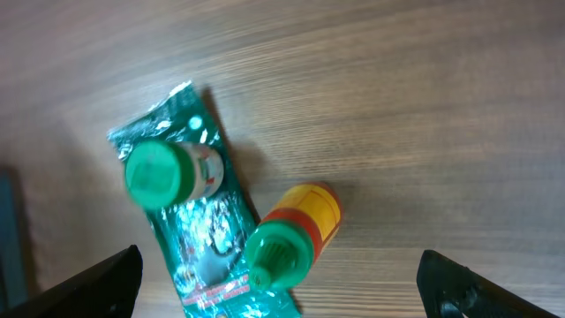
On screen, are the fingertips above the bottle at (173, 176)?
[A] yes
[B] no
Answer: B
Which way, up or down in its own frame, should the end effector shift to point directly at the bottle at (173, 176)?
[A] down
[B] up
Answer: A
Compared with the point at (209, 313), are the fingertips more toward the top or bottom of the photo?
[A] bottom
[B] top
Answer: B
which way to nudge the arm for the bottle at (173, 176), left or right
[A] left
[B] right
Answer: A
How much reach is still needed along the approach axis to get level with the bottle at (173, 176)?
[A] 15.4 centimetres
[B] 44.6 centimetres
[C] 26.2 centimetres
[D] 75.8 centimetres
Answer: A
